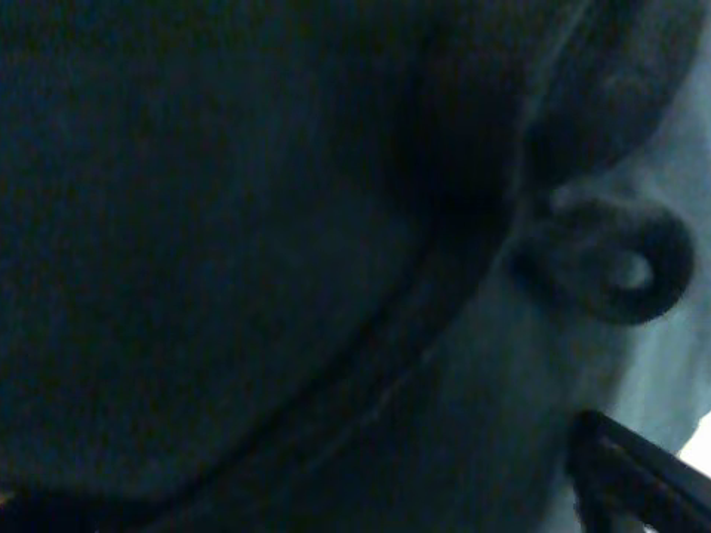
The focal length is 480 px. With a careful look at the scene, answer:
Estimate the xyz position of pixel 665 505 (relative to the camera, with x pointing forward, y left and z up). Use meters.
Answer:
(0.063, -0.042, -0.032)

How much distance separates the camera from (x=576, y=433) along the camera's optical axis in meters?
0.089

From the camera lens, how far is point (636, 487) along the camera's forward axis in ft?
0.231

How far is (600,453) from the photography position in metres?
0.081

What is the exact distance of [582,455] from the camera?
0.087 metres

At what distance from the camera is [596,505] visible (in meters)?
0.083

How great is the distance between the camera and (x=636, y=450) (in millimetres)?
73

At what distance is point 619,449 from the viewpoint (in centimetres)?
7.6

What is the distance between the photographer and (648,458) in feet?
0.230

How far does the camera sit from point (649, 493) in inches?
2.64
